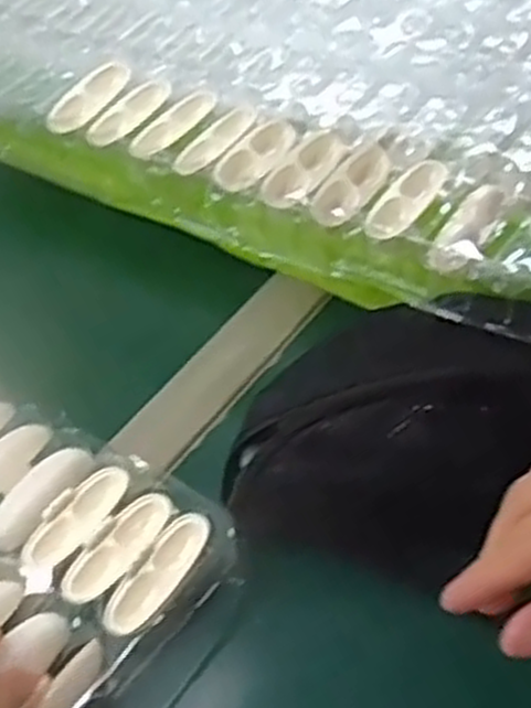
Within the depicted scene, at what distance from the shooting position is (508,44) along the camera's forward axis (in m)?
0.55

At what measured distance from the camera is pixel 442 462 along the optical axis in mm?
426

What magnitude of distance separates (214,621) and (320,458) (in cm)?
9.8

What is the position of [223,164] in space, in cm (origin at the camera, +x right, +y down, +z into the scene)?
(-2.1, -9.9, 48.0)

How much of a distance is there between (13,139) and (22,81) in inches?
3.22

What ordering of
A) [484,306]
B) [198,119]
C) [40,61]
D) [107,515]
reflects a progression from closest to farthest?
[484,306], [107,515], [198,119], [40,61]

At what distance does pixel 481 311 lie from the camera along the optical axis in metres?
0.40

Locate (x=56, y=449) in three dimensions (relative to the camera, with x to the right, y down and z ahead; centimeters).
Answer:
(-11.5, 5.5, 49.9)

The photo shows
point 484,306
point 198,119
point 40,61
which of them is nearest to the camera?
point 484,306

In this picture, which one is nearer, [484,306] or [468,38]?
[484,306]

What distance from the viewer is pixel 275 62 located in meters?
0.57

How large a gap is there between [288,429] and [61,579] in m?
0.13

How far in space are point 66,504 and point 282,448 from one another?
4.88 inches

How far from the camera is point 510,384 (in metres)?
0.42

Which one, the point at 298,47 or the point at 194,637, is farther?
the point at 298,47

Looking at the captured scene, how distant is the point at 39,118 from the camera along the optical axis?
53.3cm

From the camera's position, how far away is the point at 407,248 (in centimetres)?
41.6

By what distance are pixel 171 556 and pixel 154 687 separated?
2.47 inches

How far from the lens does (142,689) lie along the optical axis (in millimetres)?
411

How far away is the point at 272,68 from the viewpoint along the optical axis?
22.32 inches

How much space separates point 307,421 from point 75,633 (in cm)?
15.0

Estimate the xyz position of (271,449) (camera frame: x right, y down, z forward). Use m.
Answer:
(0.004, 0.048, 0.430)
